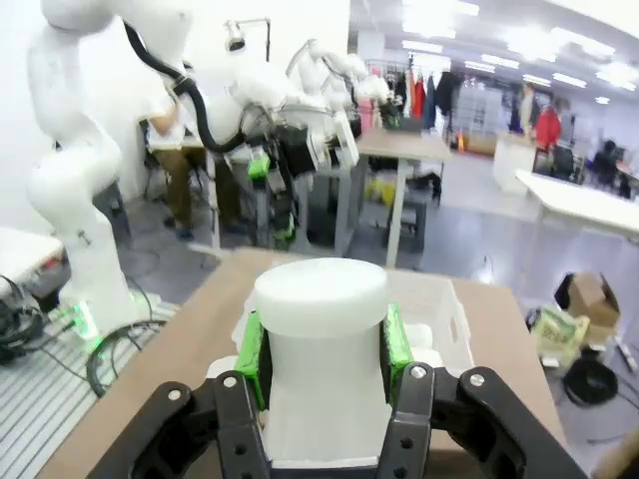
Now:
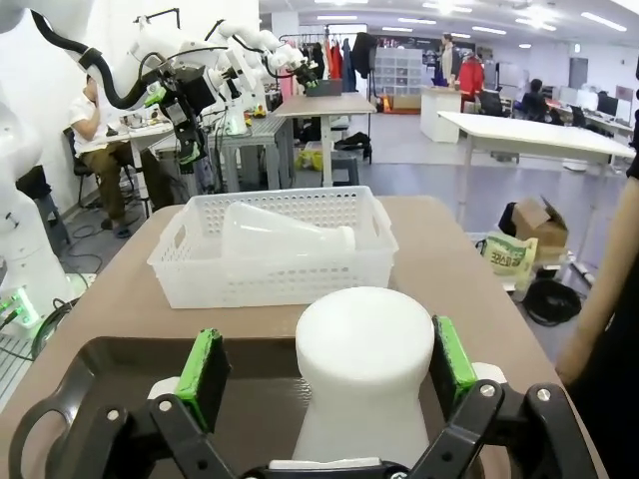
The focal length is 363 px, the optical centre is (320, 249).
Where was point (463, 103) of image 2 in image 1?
[537, 156]
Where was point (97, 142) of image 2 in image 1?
[172, 142]
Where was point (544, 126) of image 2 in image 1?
[612, 200]
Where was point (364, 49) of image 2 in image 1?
[448, 89]
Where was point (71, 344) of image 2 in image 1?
[139, 392]
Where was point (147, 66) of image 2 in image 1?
[247, 115]
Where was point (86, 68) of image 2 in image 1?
[178, 95]
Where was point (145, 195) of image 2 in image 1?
[214, 204]
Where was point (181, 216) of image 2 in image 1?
[265, 283]
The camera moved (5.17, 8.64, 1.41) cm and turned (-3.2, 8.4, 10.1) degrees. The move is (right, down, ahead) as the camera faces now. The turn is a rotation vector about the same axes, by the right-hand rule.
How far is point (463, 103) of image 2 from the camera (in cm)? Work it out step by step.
Same point in image 1: (537, 156)
Lens distortion: too large to triangulate
Depth by eye ≈ 494.2 cm
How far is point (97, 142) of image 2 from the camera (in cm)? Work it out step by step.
Same point in image 1: (172, 142)
Lens distortion: too large to triangulate
Depth by eye ≈ 228.5 cm
